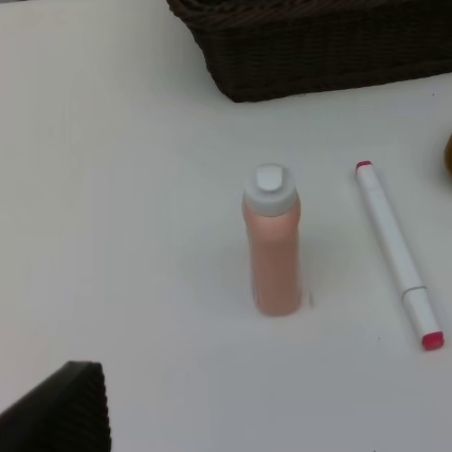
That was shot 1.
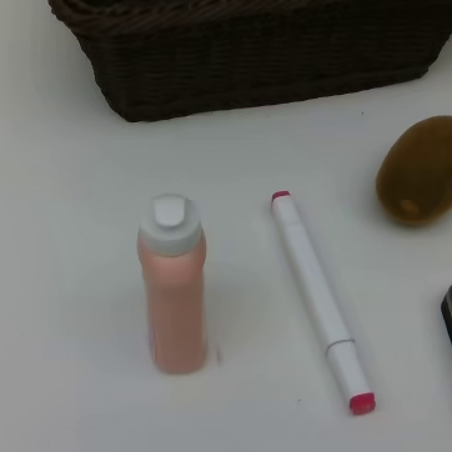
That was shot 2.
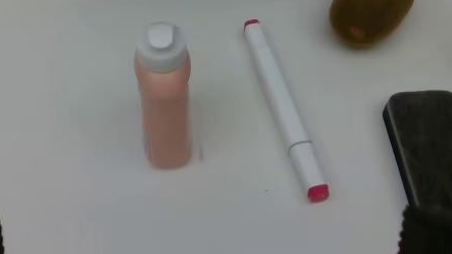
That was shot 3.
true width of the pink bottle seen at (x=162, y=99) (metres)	0.03
